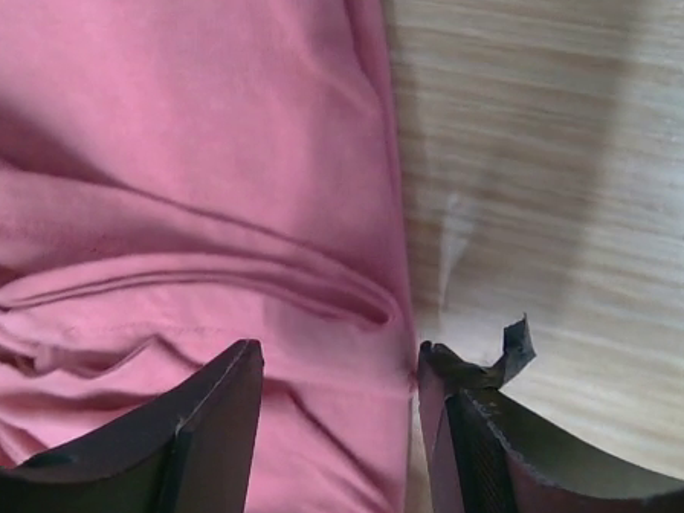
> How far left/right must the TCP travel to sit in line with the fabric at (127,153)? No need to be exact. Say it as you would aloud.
two inches left
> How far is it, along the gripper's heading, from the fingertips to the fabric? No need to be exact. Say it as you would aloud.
two inches
